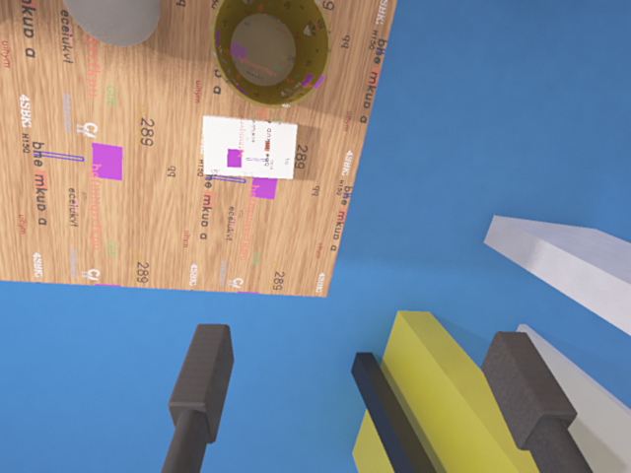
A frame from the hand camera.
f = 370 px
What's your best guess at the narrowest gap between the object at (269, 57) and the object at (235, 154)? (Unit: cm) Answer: 2
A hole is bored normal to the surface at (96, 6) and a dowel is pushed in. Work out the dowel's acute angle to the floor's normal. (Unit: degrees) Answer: 22
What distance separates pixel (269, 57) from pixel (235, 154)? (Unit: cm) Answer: 10
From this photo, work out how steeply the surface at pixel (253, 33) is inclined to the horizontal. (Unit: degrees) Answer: 0
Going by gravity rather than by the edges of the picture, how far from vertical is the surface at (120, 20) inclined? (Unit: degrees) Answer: 53
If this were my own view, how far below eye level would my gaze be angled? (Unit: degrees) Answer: 63
